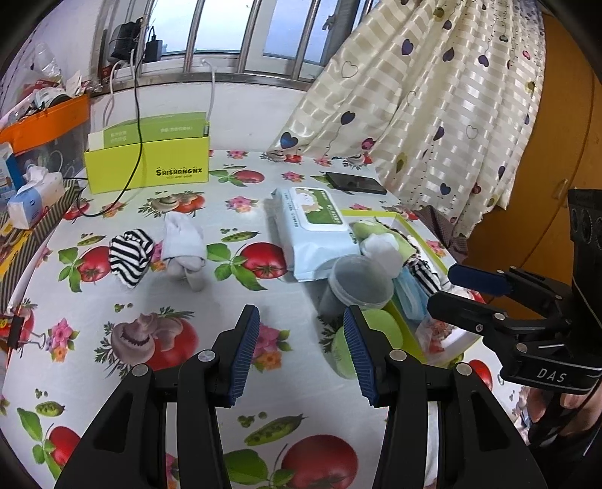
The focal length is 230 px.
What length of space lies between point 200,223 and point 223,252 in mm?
72

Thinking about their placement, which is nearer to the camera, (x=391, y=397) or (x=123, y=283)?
(x=391, y=397)

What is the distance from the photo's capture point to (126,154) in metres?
0.310

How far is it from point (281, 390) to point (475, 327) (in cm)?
16.7

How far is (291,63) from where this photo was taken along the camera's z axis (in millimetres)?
485

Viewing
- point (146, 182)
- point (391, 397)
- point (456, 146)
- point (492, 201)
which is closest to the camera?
point (391, 397)

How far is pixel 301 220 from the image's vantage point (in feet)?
0.910

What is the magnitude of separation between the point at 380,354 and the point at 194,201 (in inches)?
15.00

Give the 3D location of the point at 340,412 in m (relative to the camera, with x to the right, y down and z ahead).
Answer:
(0.039, 0.150, 0.177)

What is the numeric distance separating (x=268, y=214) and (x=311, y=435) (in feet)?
1.060

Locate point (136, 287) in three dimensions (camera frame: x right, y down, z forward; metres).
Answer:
(-0.193, 0.041, 0.222)

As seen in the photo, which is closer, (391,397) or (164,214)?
(391,397)

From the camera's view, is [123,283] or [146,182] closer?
[123,283]

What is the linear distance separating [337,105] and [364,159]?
195 millimetres

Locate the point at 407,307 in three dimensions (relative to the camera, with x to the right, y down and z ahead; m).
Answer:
(0.130, 0.066, 0.251)

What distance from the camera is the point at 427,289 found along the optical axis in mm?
265

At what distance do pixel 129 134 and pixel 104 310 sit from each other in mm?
310

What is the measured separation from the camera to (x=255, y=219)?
0.361 meters

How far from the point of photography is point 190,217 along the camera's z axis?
0.332m

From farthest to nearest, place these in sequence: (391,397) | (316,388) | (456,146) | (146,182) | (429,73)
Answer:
1. (456,146)
2. (429,73)
3. (146,182)
4. (316,388)
5. (391,397)

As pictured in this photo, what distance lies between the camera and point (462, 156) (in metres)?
0.643

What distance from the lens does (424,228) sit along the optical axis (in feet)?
1.558

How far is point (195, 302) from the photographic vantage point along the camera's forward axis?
23.3cm
